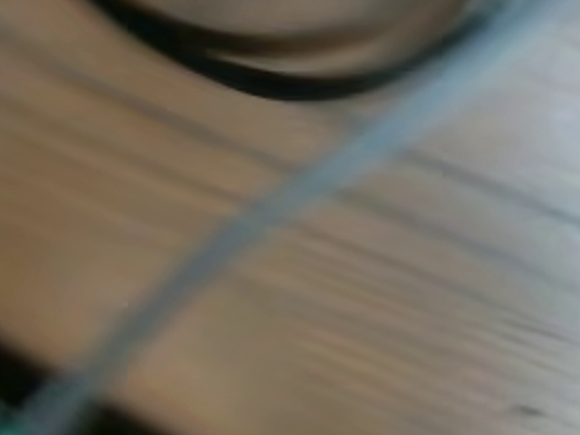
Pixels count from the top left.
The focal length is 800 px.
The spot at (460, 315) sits 14.5 cm from the camera.
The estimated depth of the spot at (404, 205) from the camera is 13.8 cm.
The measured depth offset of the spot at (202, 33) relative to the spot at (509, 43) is 3.4 cm.
